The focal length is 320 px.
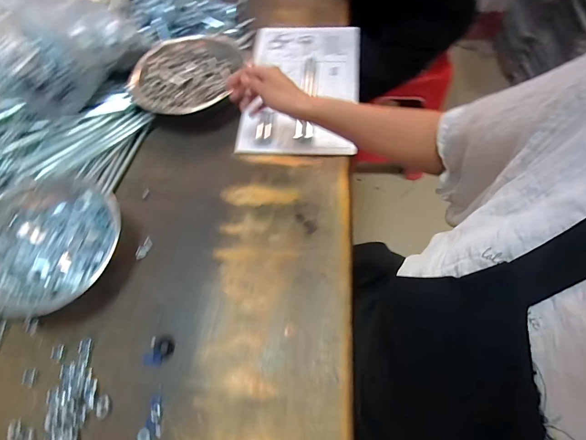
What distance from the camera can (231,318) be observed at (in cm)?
46.7

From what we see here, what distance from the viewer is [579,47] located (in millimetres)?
1298

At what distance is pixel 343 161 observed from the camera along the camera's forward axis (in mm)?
603

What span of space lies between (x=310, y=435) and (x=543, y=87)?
0.434 meters

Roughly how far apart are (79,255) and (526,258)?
56.4 centimetres

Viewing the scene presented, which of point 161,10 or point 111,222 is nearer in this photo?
point 111,222

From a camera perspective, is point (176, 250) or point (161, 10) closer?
point (176, 250)

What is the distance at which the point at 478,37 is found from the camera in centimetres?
188.0

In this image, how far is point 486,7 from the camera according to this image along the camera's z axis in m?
1.637

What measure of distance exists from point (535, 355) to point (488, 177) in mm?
198

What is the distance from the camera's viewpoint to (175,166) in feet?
2.013

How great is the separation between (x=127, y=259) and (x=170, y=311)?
11.8 cm

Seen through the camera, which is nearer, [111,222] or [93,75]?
[111,222]

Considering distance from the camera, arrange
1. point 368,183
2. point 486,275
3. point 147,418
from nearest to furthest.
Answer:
point 486,275, point 147,418, point 368,183

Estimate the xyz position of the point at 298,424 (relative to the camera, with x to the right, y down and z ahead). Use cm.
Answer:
(0.6, 26.3, 40.3)

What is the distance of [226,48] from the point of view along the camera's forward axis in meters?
0.700

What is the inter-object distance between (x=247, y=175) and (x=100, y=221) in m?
0.255

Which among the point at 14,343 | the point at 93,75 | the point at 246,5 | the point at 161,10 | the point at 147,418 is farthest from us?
the point at 246,5

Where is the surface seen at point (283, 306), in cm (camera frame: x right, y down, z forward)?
(-1.5, 12.8, 47.2)

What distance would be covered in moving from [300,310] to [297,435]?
0.517ft

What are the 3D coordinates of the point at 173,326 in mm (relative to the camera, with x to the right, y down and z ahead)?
(-176, 157, 461)

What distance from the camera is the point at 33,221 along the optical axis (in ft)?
1.671

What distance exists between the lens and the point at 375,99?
1.152 meters
